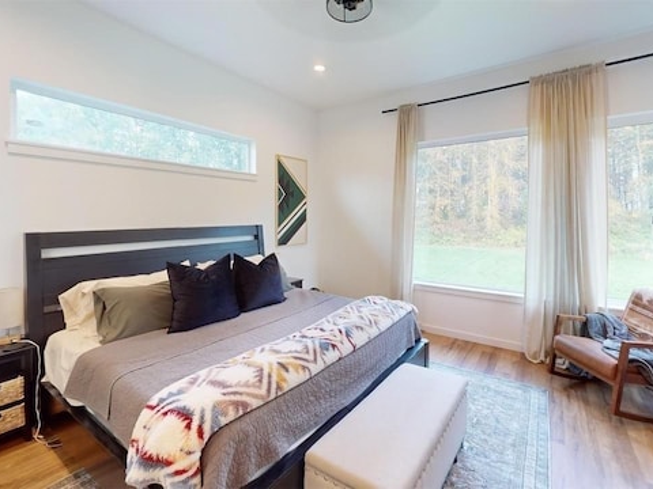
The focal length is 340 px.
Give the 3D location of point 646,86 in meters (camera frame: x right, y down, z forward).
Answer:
(2.74, -1.35, 2.63)

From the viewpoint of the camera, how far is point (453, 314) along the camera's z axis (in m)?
3.84

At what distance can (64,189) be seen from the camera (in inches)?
104

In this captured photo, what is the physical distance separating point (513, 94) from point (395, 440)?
136 inches

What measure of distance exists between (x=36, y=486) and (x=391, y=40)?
12.7ft

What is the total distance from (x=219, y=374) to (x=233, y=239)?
92.1 inches

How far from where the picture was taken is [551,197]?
298cm

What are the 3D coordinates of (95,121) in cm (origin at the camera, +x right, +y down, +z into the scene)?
(-181, -98, 286)

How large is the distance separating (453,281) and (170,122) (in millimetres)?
3429

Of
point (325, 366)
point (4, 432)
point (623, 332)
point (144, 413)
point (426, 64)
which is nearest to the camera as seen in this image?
point (144, 413)

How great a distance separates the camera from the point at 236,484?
1.30 m

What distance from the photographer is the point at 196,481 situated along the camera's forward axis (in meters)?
1.23

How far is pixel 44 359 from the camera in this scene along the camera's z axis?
241cm

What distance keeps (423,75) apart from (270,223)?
96.1 inches

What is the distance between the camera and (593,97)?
2794 millimetres

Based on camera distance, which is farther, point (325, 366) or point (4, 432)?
point (4, 432)

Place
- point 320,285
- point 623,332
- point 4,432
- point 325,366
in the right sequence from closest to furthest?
point 325,366
point 4,432
point 623,332
point 320,285

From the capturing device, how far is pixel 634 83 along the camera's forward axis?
268cm

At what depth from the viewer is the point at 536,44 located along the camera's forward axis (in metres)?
2.88

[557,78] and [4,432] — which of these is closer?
[4,432]

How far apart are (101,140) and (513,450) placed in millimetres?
3721

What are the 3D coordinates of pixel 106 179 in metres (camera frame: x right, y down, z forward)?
(-1.72, -0.51, 2.85)

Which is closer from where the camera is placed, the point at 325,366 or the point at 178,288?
the point at 325,366
